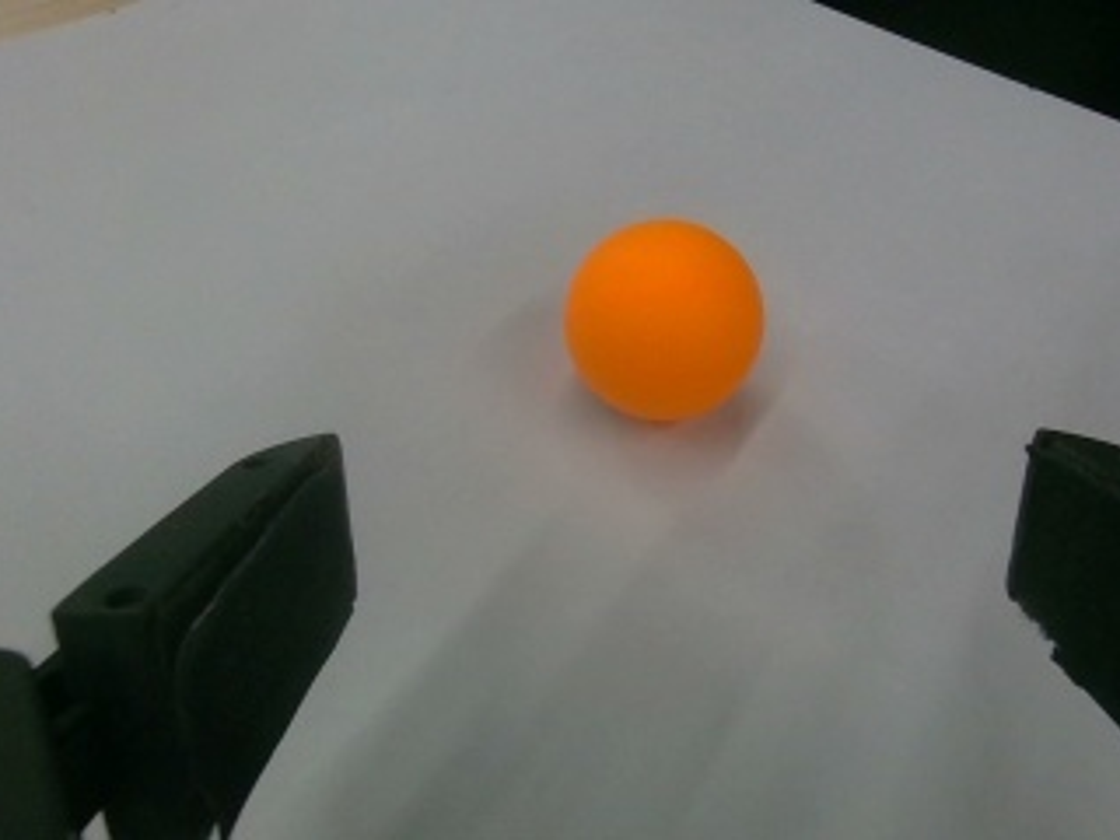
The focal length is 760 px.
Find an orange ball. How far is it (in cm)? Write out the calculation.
Pixel: (663, 309)
Edge pixels: (565, 320), (761, 320)
Span in pixels = 761 − 565 = 196 px
Real span ≈ 3.7 cm
Depth = focal length × real span ÷ span in pixels = 760 × 3.7 ÷ 196 = 14.3 cm
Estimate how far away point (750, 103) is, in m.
0.25
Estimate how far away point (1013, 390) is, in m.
0.18
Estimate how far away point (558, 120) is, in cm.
23.3
